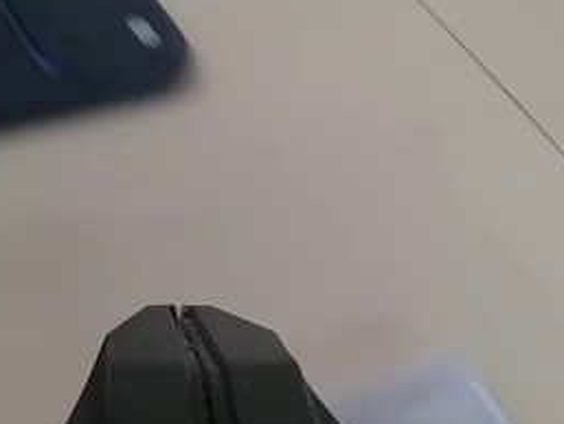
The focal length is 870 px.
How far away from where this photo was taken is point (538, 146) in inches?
11.05

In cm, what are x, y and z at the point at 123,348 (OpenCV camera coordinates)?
(-1.5, 1.3, 8.1)

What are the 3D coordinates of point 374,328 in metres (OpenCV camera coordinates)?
(0.021, 0.027, 0.207)

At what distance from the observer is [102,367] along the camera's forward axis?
0.255ft

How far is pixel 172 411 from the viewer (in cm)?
7.0

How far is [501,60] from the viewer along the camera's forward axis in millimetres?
302

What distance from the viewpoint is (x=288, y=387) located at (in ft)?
0.245

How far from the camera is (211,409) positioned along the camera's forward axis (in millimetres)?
70

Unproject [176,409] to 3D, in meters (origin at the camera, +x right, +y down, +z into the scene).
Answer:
(-0.009, 0.016, 0.070)

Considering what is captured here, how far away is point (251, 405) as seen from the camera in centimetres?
7.1

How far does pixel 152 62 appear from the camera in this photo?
23.5 centimetres

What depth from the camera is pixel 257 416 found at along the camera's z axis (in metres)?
0.070
